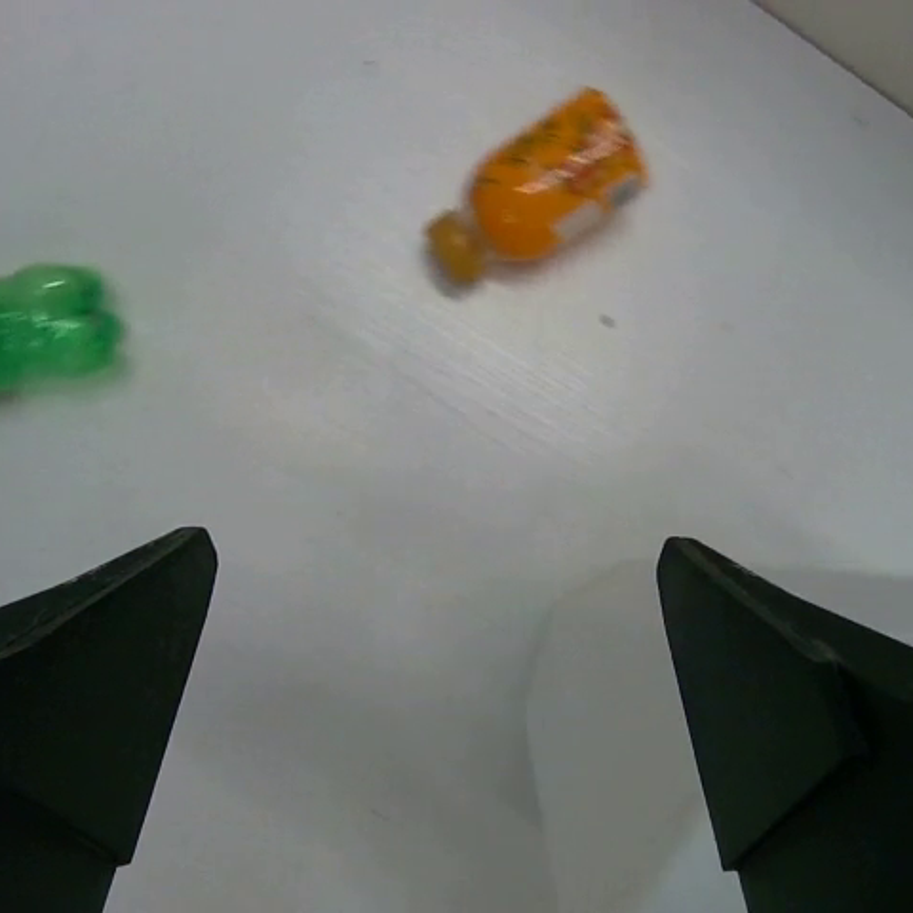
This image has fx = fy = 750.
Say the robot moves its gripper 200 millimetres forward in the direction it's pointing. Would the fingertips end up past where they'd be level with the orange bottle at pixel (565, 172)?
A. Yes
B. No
B
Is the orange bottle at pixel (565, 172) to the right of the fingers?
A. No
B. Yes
B
